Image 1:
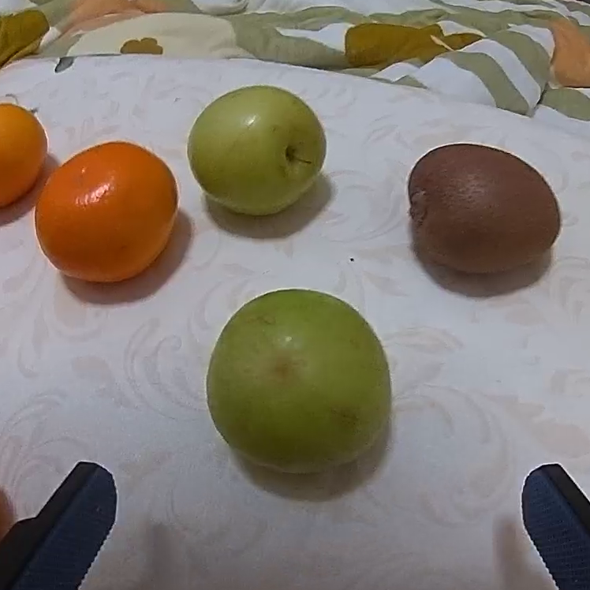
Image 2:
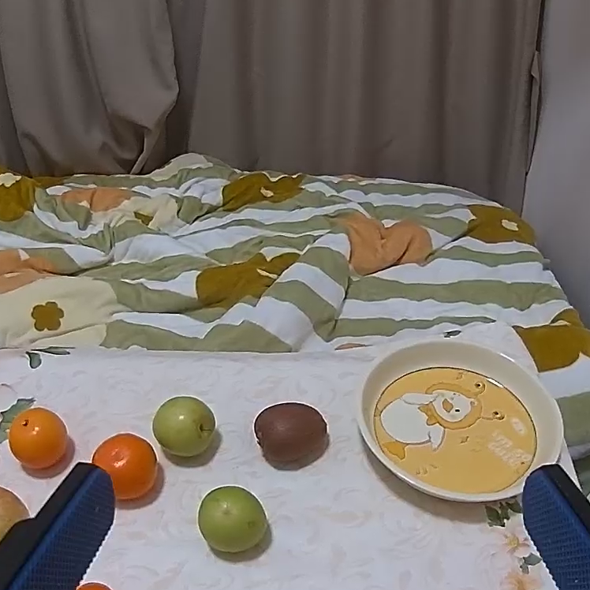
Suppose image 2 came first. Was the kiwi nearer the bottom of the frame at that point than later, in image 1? Yes.
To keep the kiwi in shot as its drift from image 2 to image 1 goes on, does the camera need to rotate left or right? Right.
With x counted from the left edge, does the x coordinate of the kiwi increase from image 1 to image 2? No.
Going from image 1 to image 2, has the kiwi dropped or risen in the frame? Dropped.
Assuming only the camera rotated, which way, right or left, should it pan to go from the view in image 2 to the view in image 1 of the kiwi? Left.
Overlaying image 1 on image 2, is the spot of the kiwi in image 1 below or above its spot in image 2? Above.
